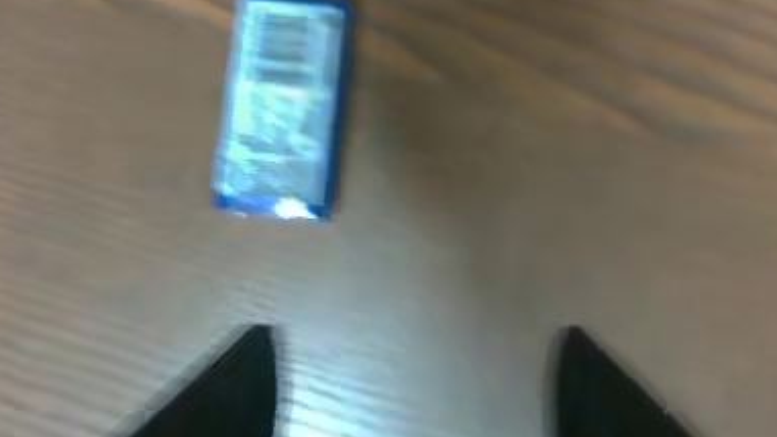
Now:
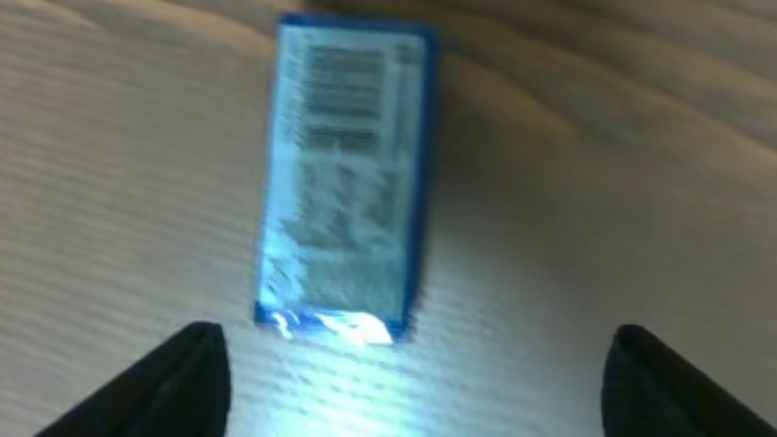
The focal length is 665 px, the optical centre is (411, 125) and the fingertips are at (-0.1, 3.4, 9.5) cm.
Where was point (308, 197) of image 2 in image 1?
[260, 118]
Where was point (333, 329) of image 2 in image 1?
[273, 211]
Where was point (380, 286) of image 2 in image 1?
[308, 180]
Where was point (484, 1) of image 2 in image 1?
out of view
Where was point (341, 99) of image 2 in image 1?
[284, 50]
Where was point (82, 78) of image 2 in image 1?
[94, 42]
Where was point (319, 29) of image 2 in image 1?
[269, 2]
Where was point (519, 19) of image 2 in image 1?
[414, 5]
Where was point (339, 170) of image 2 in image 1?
[281, 99]
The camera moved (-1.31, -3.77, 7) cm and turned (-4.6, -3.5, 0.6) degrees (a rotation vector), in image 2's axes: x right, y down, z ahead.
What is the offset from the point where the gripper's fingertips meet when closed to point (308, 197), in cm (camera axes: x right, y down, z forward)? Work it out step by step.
Match in image 1: (260, 118)
Lens distortion: small
Corrected for the turn = (260, 118) rotated by (4.6, 3.5, -0.6) degrees = (301, 66)
Parallax in y = 66 − 197 = -131 px
Pixels from centre = 66 − 125 = -59 px
Depth = (focal length × move down − pixels from centre × move ahead) ÷ parallax = (665 × (-3.77) − (-59) × 7) ÷ (-131) = (-2507.05 − (-413)) ÷ (-131) = -2094.05 ÷ (-131) = 16.0 cm
Right of the camera = (x − centre x) × depth ÷ focal length = (308 − 411) × 16.0 ÷ 665 = -2.5 cm
Down from the camera = (y − centre y) × depth ÷ focal length = (197 − 125) × 16.0 ÷ 665 = 1.7 cm
From the fingertips = (right, down, depth) − fingertips = (-2.5, 1.7, 16.0) − (-0.1, 3.4, 9.5) = (-2.4, -1.7, 6.5) cm
If I closed now, would that point be between the fingertips? no
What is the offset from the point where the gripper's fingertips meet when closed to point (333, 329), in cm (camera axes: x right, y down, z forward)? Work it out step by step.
Match in image 1: (273, 211)
Lens distortion: small
Corrected for the turn = (273, 211) rotated by (4.6, 3.5, -0.6) degrees = (316, 158)
Parallax in y = 158 − 329 = -171 px
Pixels from centre = 158 − 125 = 33 px
Depth = (focal length × move down − pixels from centre × move ahead) ÷ parallax = (665 × (-3.77) − 33 × 7) ÷ (-171) = (-2507.05 − 231) ÷ (-171) = -2738.05 ÷ (-171) = 16.0 cm
Right of the camera = (x − centre x) × depth ÷ focal length = (333 − 411) × 16.0 ÷ 665 = -1.9 cm
Down from the camera = (y − centre y) × depth ÷ focal length = (329 − 125) × 16.0 ÷ 665 = 4.9 cm
From the fingertips = (right, down, depth) − fingertips = (-1.9, 4.9, 16.0) − (-0.1, 3.4, 9.5) = (-1.8, 1.5, 6.5) cm
If I closed now, would that point be between the fingertips? no
